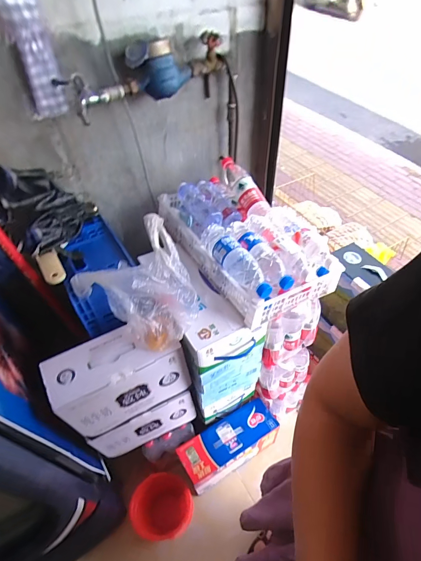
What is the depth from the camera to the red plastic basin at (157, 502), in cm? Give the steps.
Edge pixels: (161, 471), (161, 541)
Actual span parallel to the image plane ~ 21.7 cm
Span in the image = 541 - 471 = 70 px
Focal length ~ 330 px
Distance = focal length * actual span / span in the image = 330 * 21.7 / 70 = 102.3 cm
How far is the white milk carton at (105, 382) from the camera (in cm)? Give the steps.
Edge pixels: (50, 408), (180, 347)
Actual span parallel to the image plane ~ 35.1 cm
Span in the image = sqrt((180 - 50)**2 + (408 - 347)**2) = 144 px
Distance = focal length * actual span / span in the image = 330 * 35.1 / 144 = 80.4 cm
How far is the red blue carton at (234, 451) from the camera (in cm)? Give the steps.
Edge pixels: (185, 473), (271, 413)
Actual span parallel to the image plane ~ 36.1 cm
Span in the image = sqrt((271 - 185)**2 + (473 - 413)**2) = 105 px
Distance = focal length * actual span / span in the image = 330 * 36.1 / 105 = 113.5 cm
